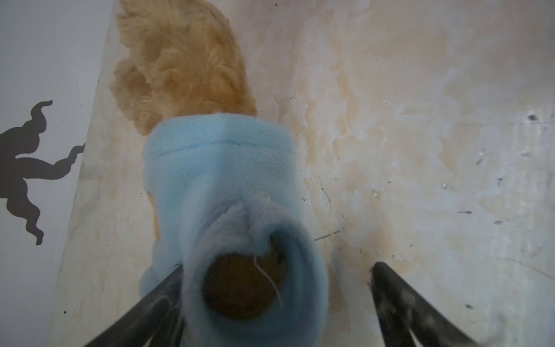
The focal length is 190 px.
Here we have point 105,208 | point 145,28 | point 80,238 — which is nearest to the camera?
point 145,28

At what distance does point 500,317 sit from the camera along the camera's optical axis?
0.106m

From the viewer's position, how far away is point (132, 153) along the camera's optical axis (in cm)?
29.3

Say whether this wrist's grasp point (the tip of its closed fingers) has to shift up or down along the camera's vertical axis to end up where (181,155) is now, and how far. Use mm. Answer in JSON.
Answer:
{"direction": "up", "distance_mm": 55}

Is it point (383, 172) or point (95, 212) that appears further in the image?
point (95, 212)

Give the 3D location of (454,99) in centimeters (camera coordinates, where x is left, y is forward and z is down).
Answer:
(-11.2, 12.5, -3.9)

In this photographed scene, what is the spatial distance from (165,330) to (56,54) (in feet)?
1.746

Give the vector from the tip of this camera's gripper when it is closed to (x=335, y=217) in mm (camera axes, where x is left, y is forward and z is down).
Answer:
(-43, 56, -13)

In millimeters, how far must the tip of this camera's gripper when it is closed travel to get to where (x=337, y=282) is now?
74

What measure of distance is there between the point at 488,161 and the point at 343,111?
0.092 metres

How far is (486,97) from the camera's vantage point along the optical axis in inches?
4.64

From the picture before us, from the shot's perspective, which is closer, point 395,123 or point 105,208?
point 395,123

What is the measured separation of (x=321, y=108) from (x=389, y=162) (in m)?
0.067

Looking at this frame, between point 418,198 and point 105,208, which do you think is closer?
point 418,198

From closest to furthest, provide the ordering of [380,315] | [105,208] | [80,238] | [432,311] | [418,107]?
1. [432,311]
2. [380,315]
3. [418,107]
4. [105,208]
5. [80,238]

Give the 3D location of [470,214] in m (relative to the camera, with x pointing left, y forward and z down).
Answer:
(-0.114, 0.116, 0.028)

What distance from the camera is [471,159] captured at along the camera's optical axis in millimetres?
118

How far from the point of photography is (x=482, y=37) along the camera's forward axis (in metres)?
0.121

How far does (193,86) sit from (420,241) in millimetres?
166

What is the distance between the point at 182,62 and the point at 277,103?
9.2 cm

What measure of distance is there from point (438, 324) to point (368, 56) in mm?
156

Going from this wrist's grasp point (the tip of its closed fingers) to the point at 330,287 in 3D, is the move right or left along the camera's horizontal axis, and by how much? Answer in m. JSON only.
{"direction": "right", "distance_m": 0.039}

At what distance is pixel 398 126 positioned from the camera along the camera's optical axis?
0.450 feet

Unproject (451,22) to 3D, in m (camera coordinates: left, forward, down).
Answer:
(-0.115, 0.129, -0.089)

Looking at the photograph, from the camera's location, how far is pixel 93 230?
32.6cm

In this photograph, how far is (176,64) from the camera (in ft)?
0.357

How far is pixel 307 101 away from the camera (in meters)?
0.171
